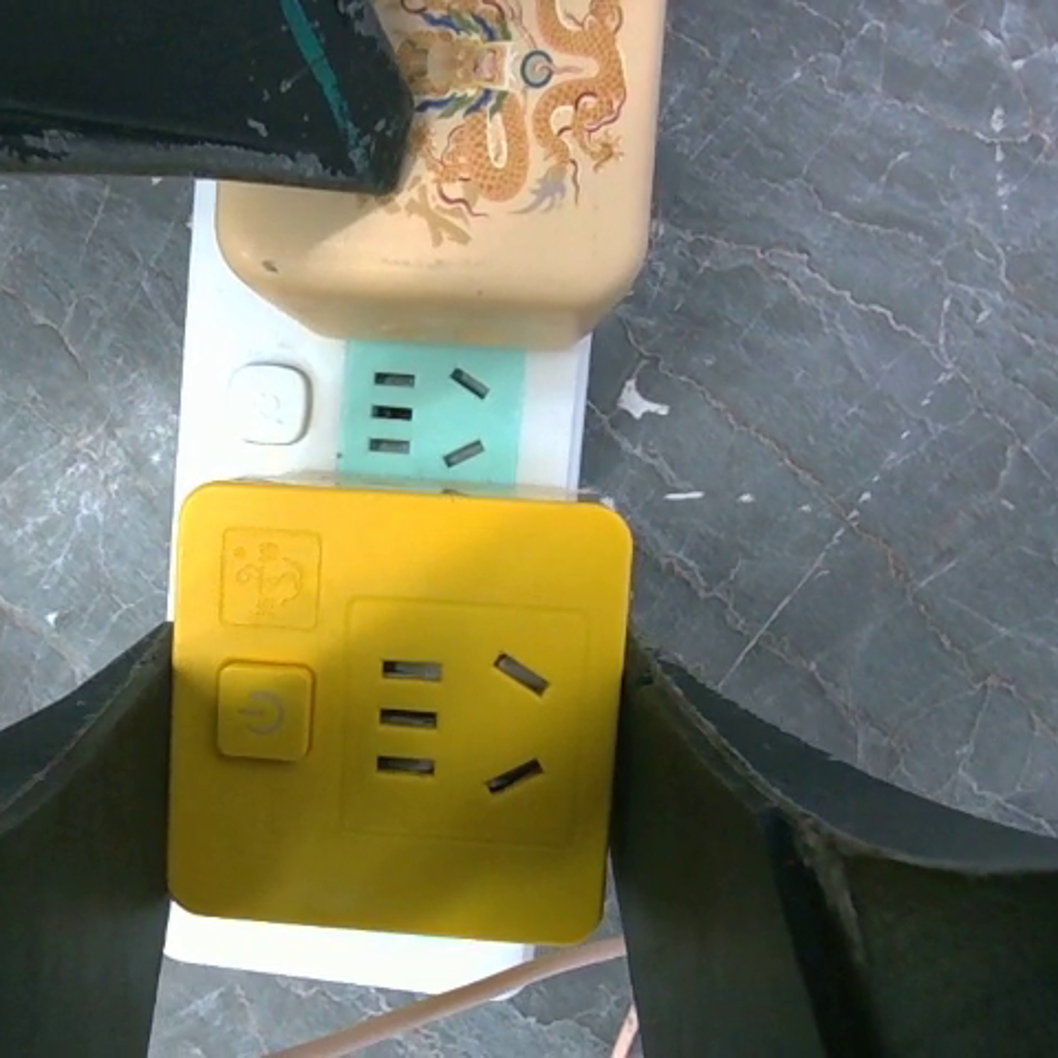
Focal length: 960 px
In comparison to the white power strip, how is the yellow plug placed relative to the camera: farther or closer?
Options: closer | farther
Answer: closer
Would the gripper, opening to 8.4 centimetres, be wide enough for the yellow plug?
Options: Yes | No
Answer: Yes
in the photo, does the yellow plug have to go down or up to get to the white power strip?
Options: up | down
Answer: up
